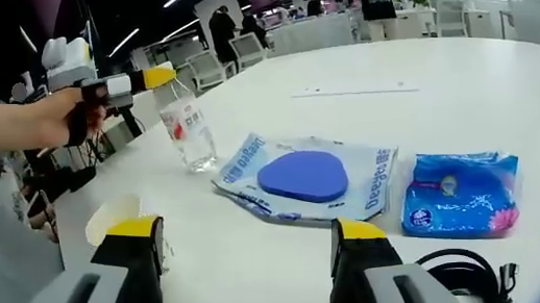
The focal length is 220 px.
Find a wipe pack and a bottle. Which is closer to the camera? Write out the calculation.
Wipe pack: pixel (367, 165), depth: about 21.0 cm
Bottle: pixel (182, 116), depth: about 30.2 cm
Compare the depths: 21.0 < 30.2
Closer to the camera: wipe pack
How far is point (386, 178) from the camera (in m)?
0.170
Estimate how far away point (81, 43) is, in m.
0.222
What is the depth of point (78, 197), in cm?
40.3
